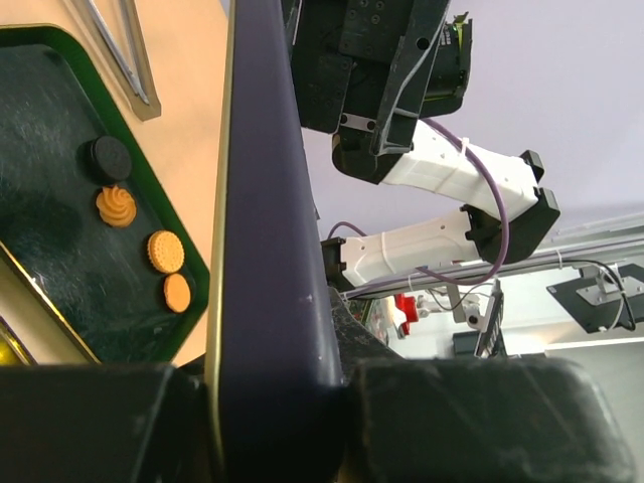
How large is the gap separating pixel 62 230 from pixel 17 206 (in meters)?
0.039

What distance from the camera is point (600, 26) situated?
659 millimetres

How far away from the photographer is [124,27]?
0.435 metres

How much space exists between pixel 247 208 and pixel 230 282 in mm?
15

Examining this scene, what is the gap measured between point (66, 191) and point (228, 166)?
0.341m

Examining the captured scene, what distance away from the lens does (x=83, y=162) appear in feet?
1.202

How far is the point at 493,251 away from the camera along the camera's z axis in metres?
0.502

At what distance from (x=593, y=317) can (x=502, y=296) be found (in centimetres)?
18.1

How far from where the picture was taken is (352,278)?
59.4 cm

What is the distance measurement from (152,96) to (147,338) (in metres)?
0.272

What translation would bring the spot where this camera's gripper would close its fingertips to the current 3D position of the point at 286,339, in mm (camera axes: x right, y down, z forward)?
(0, -3, -95)

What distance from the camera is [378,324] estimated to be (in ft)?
3.771

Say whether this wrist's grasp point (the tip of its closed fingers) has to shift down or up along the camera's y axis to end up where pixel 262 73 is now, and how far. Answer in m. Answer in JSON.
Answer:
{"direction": "up", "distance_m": 0.060}

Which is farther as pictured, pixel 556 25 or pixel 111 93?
pixel 556 25

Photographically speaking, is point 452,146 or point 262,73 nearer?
point 262,73

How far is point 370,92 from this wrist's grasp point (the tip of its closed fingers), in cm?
17.6

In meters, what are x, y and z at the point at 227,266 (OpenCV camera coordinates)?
(-0.015, 0.003, 0.063)

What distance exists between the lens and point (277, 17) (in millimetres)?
121

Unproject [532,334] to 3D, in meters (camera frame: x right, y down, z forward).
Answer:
(1.656, 0.695, 3.112)

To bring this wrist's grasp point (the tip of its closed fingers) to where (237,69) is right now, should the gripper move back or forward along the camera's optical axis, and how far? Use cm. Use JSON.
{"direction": "back", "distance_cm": 5.0}

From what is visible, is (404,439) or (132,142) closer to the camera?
(404,439)

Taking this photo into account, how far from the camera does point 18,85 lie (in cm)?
32.2

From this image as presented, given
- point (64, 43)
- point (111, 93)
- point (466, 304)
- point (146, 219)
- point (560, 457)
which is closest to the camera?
point (560, 457)

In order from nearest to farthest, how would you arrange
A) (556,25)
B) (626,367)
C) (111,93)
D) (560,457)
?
1. (560,457)
2. (111,93)
3. (556,25)
4. (626,367)

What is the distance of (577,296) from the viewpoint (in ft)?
3.068

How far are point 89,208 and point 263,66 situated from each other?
0.332m

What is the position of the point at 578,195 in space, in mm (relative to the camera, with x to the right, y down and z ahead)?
(547, -111, 843)
